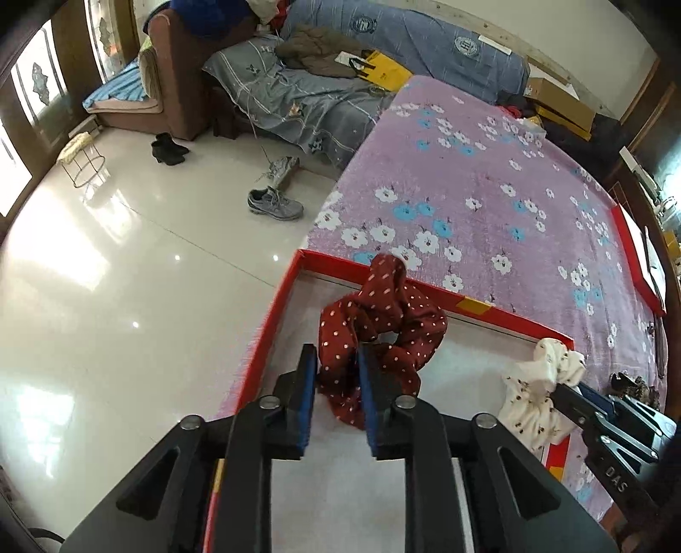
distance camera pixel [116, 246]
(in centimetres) 98 cm
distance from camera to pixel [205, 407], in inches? 30 in
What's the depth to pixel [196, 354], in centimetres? 85 cm
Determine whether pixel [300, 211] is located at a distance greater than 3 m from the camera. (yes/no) no
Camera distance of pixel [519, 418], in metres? 0.14 m
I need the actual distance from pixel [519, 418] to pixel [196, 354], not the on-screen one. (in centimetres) 98 cm
